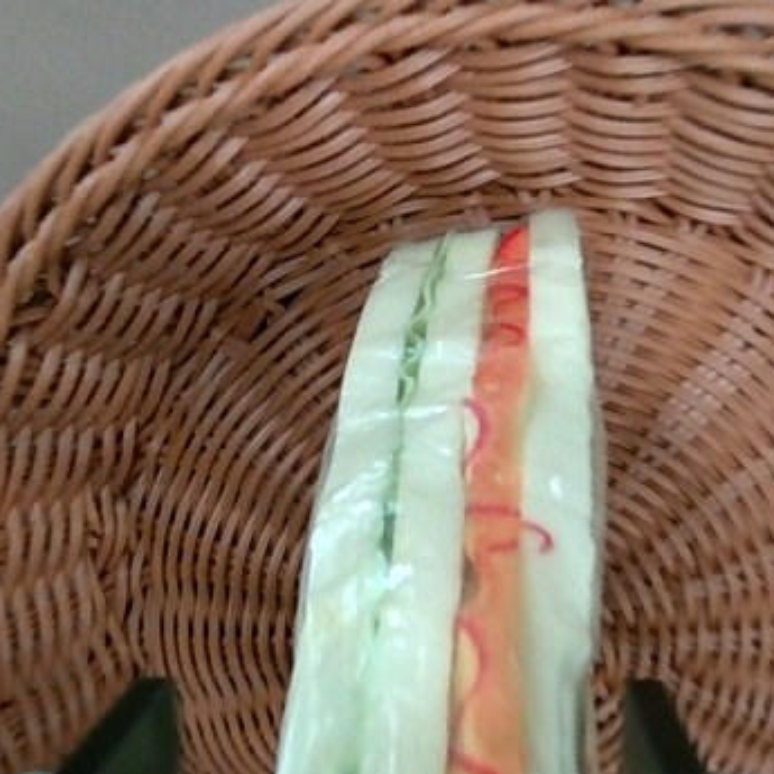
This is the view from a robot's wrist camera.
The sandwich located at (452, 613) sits 3.7 cm from the gripper's fingertips.
